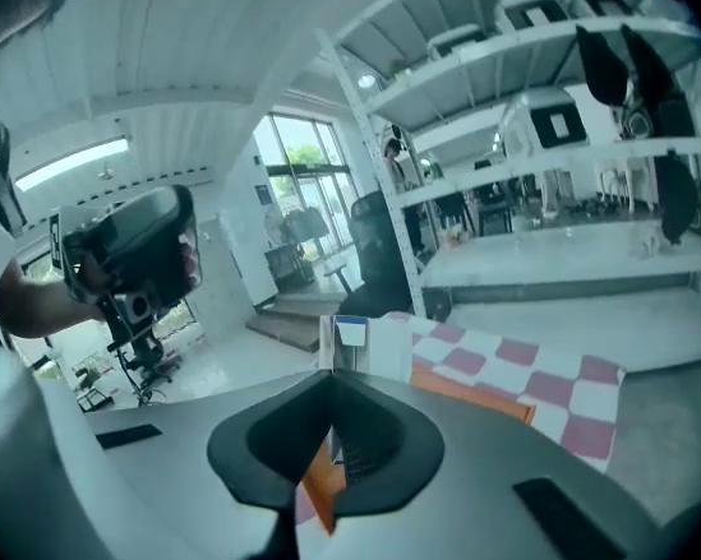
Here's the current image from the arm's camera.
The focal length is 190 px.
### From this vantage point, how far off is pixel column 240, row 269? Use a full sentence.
Along the camera's viewing axis, pixel column 240, row 269 is 2.815 m out.

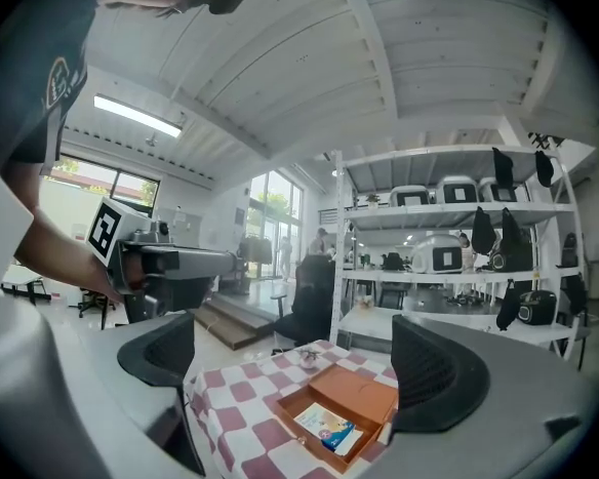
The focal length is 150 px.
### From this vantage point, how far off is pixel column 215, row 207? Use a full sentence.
Along the camera's viewing axis, pixel column 215, row 207 is 3.367 m out.

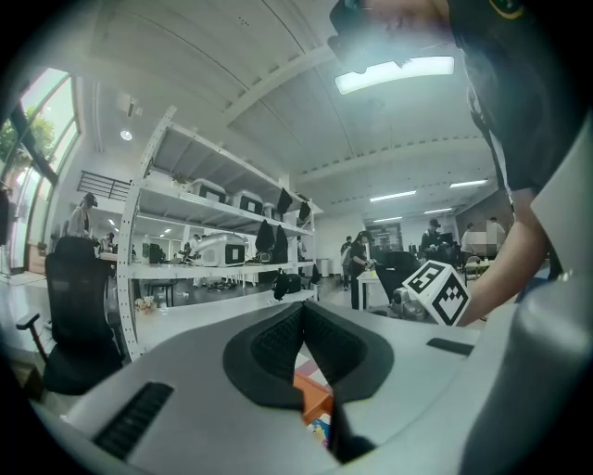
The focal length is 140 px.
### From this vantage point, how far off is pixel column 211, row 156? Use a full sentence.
Along the camera's viewing axis, pixel column 211, row 156 is 0.873 m out.

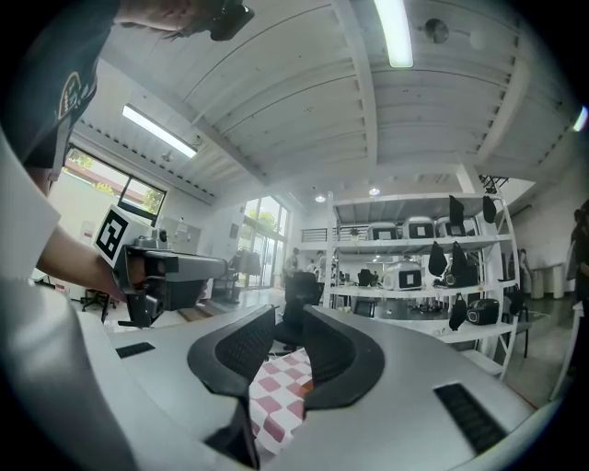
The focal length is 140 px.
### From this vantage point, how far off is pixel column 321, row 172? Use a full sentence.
Along the camera's viewing axis, pixel column 321, row 172 is 2.124 m out.

